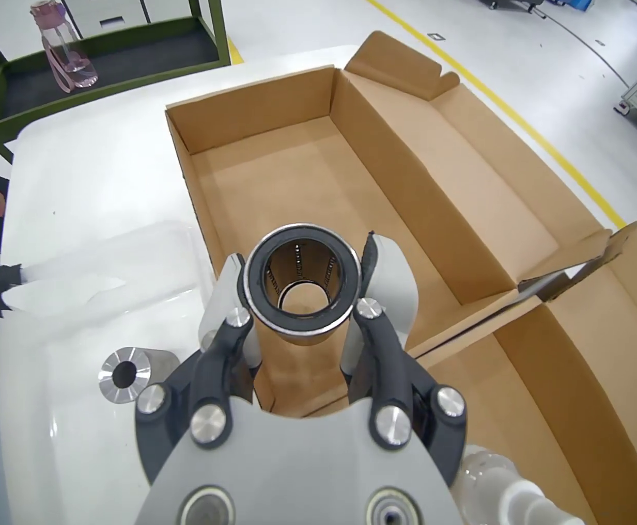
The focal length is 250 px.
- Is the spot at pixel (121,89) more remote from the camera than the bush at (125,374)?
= Yes.
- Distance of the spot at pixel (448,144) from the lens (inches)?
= 12.2
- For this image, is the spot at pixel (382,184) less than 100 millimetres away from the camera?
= No.
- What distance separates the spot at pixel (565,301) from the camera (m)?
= 0.196
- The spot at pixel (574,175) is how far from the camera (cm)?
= 117.5
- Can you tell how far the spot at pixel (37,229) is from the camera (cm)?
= 25.8
